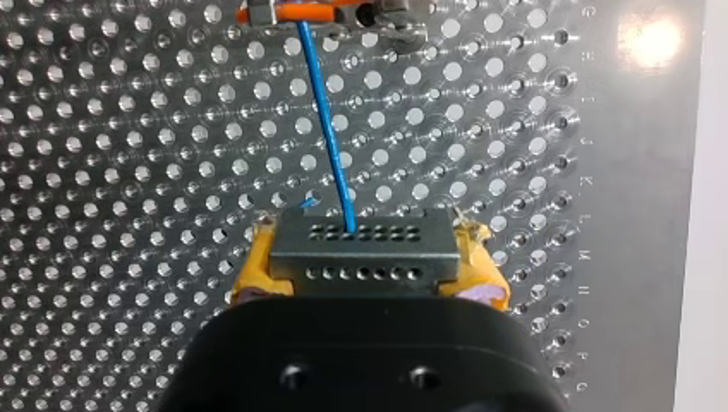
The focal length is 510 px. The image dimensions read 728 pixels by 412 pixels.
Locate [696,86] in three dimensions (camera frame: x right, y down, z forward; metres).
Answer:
(0.158, -0.059, 0.244)

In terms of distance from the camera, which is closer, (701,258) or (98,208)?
(701,258)

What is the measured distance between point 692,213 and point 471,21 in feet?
0.49

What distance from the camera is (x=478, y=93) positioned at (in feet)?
0.86

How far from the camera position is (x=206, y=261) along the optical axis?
12.43 inches

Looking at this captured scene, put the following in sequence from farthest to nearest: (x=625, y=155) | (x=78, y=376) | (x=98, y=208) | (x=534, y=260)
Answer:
1. (x=78, y=376)
2. (x=98, y=208)
3. (x=534, y=260)
4. (x=625, y=155)

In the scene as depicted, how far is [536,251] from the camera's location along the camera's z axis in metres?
0.28

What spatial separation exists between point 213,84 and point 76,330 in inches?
7.78

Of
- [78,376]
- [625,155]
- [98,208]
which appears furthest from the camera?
[78,376]

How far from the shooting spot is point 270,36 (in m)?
0.27

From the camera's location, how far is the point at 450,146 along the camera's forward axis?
271 mm

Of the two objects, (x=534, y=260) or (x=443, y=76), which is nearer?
(x=443, y=76)

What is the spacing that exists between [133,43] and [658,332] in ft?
1.07

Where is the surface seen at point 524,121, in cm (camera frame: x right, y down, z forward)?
(8.2, -4.6, 26.1)

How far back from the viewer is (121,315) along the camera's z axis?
33.8cm

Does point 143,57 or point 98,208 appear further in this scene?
point 98,208

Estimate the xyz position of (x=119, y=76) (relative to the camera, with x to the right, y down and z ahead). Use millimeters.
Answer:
(-136, -76, 289)

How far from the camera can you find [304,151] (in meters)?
0.28

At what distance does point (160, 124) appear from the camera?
0.964ft

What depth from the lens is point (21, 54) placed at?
0.29 m

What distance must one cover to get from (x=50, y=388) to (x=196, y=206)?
0.622ft

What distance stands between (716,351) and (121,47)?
37.1 cm

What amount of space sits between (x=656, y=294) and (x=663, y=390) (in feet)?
0.20
